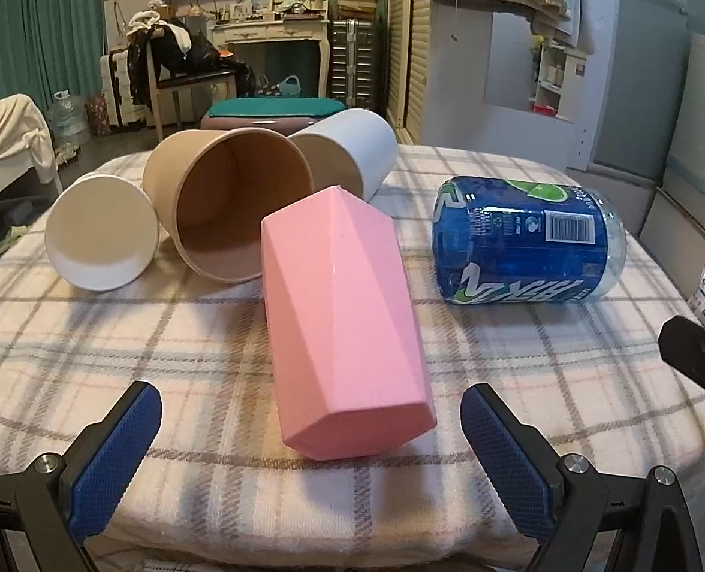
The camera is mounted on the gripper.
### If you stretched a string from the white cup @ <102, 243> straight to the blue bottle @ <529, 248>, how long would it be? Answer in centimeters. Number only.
23.9

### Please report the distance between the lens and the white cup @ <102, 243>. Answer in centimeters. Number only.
18.5

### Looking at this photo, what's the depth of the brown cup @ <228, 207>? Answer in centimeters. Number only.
25.9

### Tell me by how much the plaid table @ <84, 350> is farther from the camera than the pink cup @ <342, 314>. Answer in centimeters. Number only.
3.9

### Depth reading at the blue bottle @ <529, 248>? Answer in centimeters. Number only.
16.9

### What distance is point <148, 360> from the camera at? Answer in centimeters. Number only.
15.9

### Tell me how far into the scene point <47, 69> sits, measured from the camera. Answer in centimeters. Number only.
207.7

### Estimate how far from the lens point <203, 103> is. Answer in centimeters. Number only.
226.3

